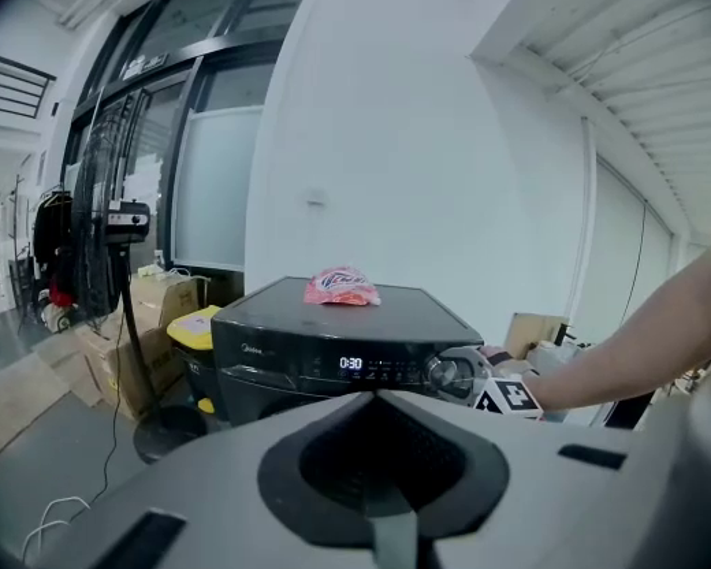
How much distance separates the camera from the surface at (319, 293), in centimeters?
59.4 centimeters
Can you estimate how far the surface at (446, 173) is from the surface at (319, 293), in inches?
38.0 inches
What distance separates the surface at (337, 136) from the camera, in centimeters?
96.7 centimeters
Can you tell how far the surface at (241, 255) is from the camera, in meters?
1.422 meters
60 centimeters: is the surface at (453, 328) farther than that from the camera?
no
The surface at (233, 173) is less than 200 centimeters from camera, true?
yes
